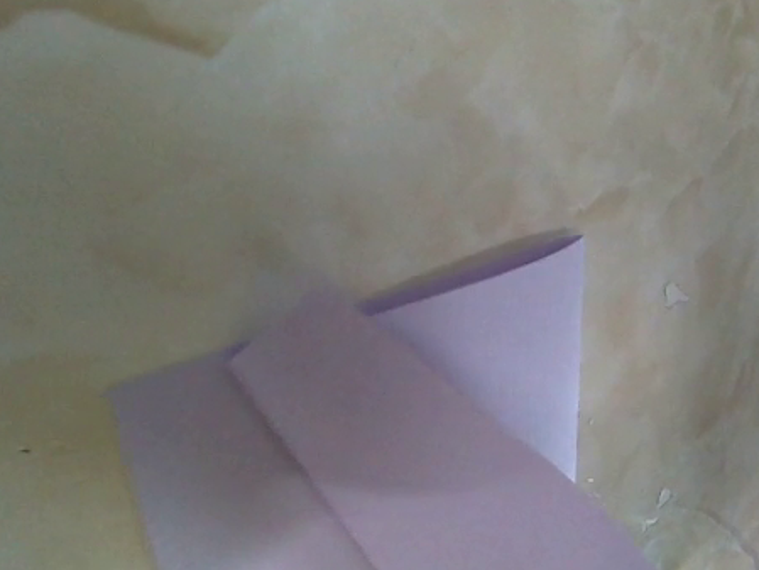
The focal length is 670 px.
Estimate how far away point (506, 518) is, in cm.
11.6
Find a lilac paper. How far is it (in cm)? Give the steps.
Position in the image: (458, 513)
Endpoints: (375, 567), (527, 446)
Apparent span = √((527 − 375)² + (567 − 446)²) = 194 px
Physical span ≈ 3.4 cm
Distance = focal length × physical span / apparent span = 670 × 3.4 / 194 = 11.7 cm
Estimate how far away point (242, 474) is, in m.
0.096
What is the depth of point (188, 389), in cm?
8.6
